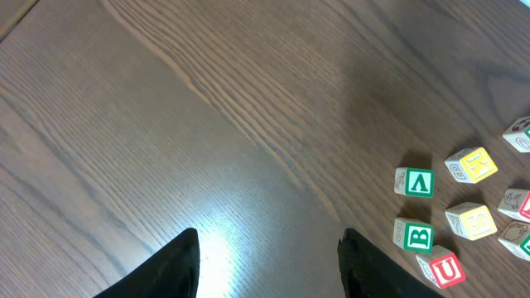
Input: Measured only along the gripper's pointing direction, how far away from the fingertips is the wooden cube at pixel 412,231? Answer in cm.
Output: 15.1 cm
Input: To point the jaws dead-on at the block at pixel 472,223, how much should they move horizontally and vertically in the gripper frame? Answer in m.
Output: Right by 0.221 m; down by 0.124 m
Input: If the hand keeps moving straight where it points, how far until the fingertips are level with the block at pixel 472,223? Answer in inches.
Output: 6.0 in
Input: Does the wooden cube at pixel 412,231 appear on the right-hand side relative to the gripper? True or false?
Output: True
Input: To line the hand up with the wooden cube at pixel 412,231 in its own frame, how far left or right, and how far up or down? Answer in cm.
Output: Right by 15.9 cm; down by 13.5 cm
